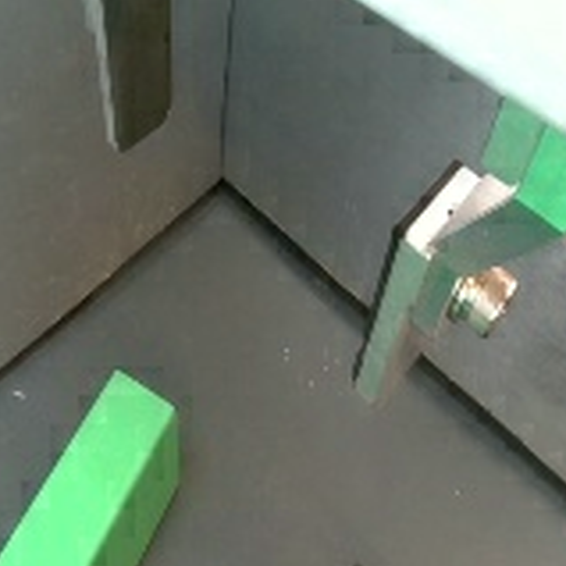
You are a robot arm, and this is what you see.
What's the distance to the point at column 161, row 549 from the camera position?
277 millimetres.
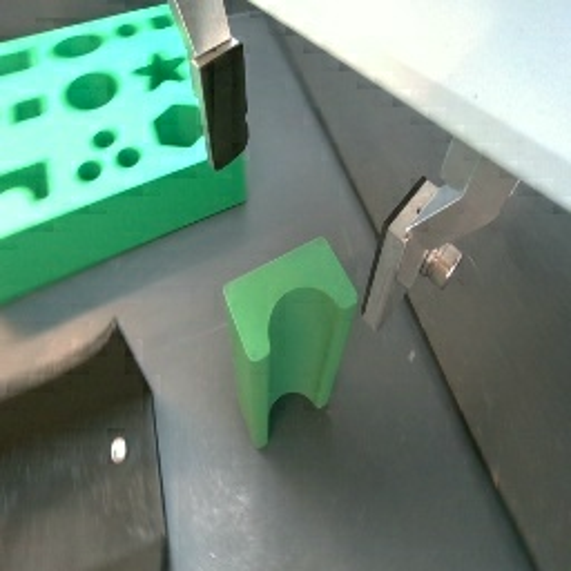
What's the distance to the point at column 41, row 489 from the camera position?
215 millimetres.
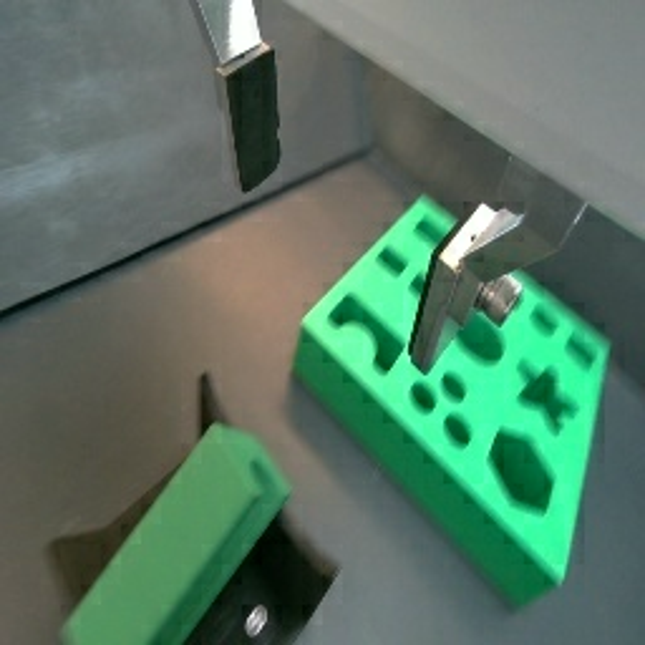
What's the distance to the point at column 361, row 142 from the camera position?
590 millimetres.
